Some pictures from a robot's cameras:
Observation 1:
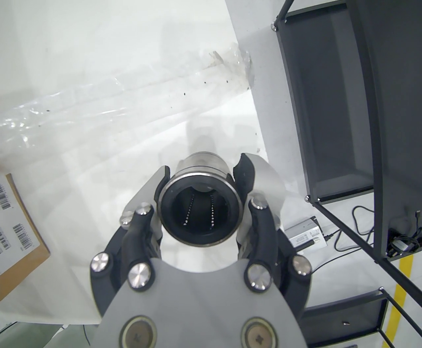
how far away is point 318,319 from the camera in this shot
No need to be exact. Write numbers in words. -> Eighty-nine centimetres.
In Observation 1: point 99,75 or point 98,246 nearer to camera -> Point 99,75.
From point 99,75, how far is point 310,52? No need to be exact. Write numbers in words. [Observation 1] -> Seventy-eight centimetres.
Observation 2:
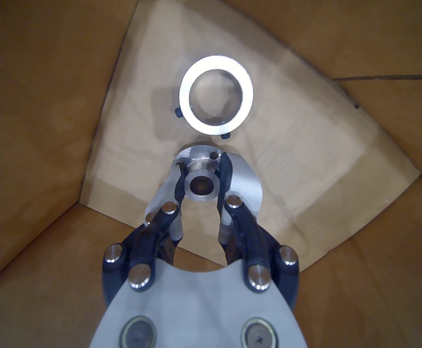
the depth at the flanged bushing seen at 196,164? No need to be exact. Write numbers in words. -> Twelve centimetres.
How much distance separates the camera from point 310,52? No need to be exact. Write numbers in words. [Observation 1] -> Fifty-eight centimetres.
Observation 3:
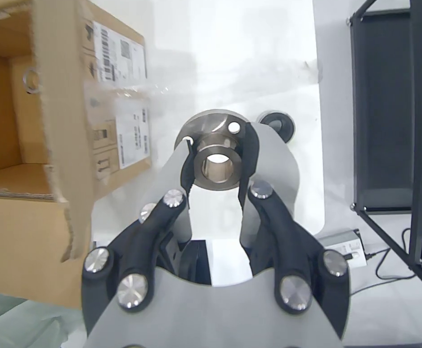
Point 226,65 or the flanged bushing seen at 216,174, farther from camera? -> Point 226,65.
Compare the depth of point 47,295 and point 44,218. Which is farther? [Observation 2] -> Point 44,218.
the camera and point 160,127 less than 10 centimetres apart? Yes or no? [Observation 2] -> No.
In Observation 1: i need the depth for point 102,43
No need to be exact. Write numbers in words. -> Thirteen centimetres.
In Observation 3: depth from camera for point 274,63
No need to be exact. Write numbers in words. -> Thirty-two centimetres.
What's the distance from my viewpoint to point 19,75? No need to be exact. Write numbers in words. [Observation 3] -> Forty centimetres.
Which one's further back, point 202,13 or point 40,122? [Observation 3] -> Point 40,122.
